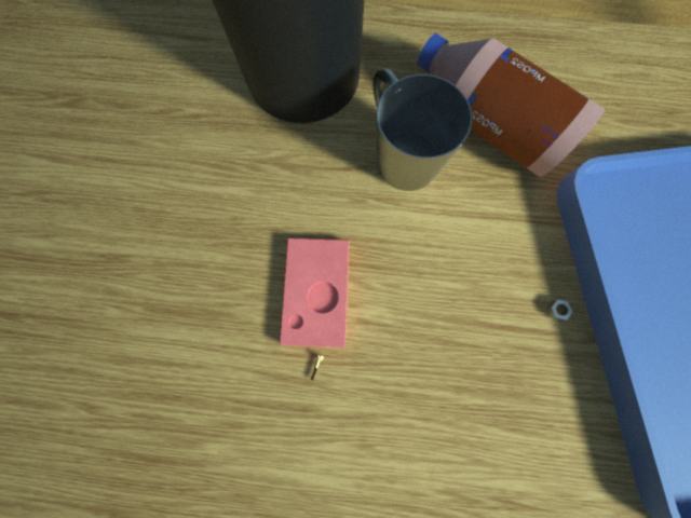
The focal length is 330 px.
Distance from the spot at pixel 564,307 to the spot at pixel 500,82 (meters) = 0.20
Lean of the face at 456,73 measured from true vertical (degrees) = 33
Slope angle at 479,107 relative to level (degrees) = 67
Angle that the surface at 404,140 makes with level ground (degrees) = 0
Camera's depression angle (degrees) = 77
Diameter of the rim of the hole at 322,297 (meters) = 0.03
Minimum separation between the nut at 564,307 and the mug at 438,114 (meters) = 0.15
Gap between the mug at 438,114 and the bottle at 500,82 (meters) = 0.02
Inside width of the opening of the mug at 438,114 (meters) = 0.07
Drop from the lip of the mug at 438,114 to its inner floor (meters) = 0.07
